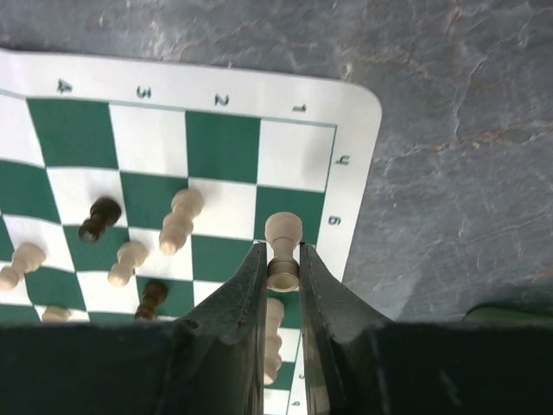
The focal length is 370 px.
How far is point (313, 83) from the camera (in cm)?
17.2
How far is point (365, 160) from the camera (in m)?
0.192
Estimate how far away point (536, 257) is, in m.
0.224
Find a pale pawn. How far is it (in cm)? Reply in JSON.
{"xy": [29, 257], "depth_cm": 22.2}
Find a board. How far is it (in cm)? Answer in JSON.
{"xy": [57, 130], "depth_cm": 18.6}
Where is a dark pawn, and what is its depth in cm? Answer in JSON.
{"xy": [105, 211], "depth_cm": 20.1}
